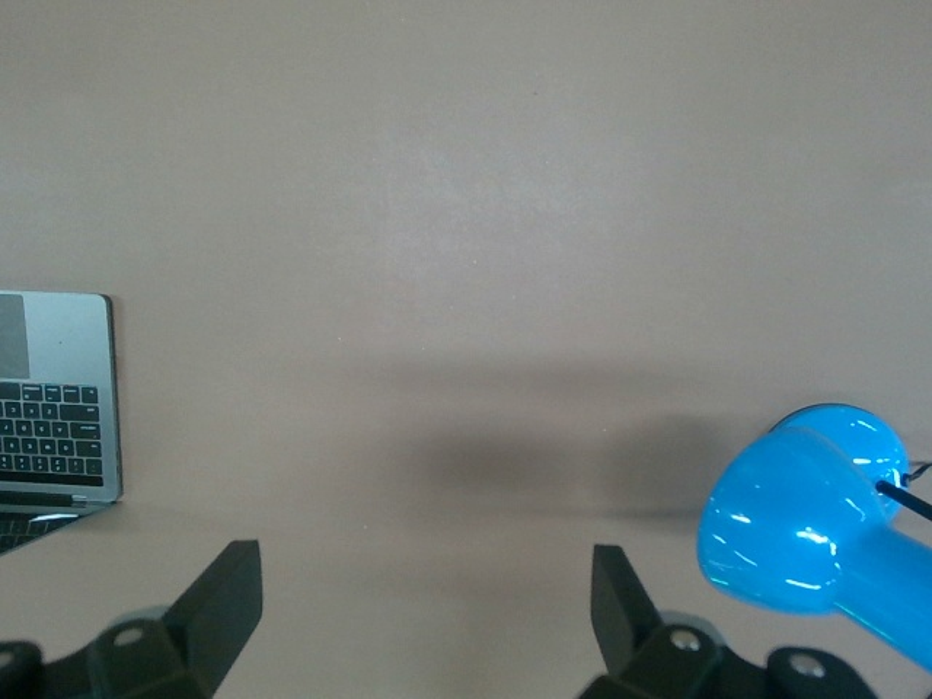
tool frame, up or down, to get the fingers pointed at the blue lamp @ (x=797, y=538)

down

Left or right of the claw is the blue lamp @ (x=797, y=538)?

right

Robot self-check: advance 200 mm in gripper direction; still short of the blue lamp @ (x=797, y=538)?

no

